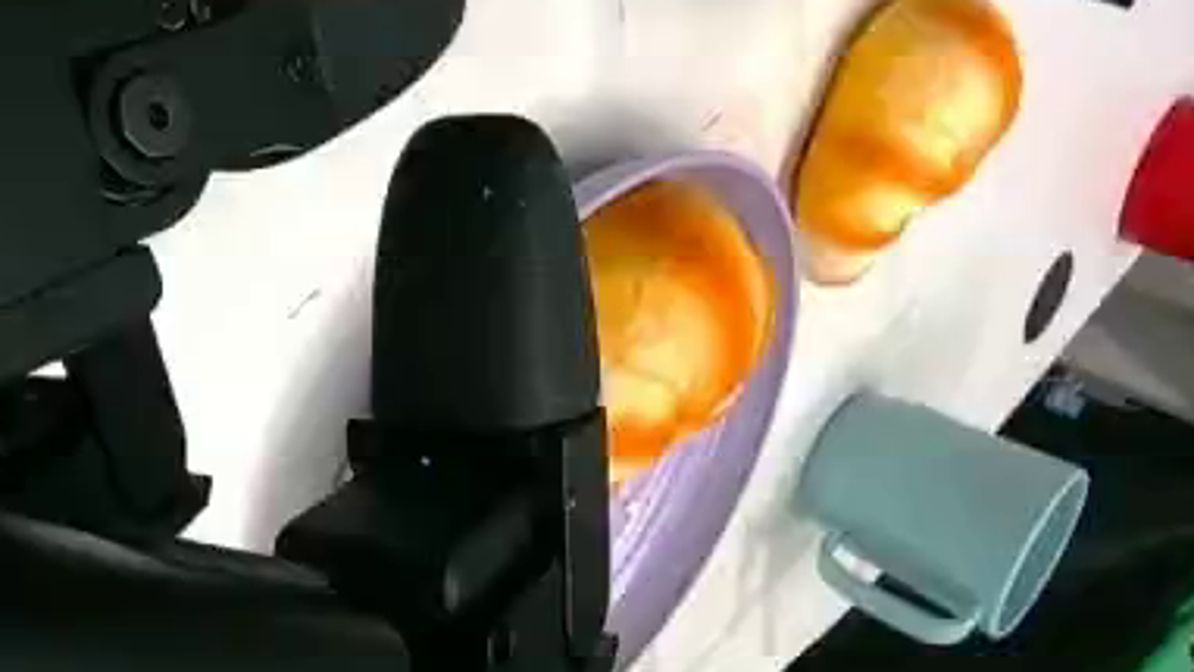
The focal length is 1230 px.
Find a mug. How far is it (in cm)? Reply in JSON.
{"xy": [942, 514], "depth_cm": 48.9}
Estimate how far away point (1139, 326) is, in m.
1.984
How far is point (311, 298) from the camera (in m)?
0.269
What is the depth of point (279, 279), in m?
0.259
